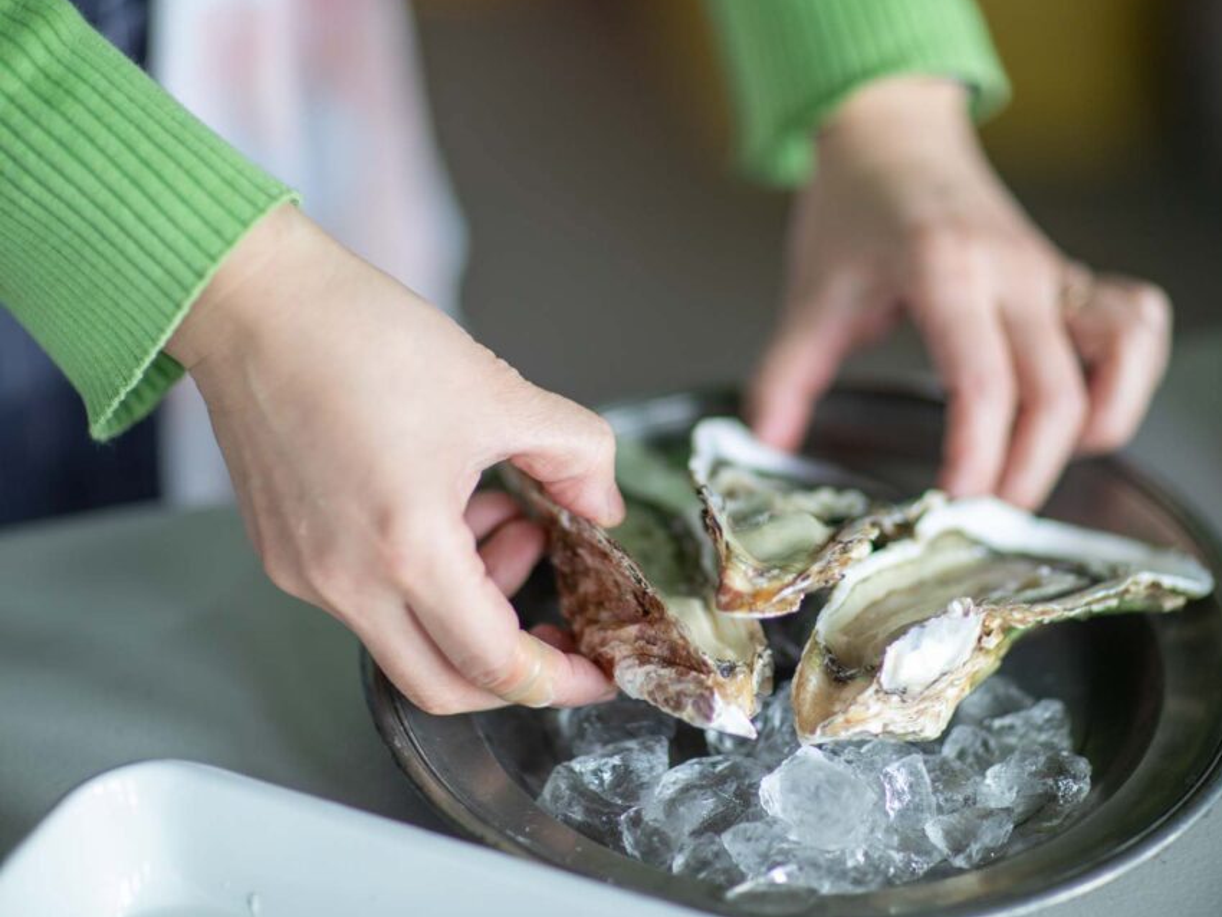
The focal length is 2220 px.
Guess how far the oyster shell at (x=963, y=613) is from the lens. Around 53.8 centimeters
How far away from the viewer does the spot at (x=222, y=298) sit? Around 52.3 centimeters
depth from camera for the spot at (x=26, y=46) Around 53.2 centimeters
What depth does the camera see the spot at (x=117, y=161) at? Around 52.9 centimeters
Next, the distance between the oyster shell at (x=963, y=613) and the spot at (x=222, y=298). Around 19.2 centimeters
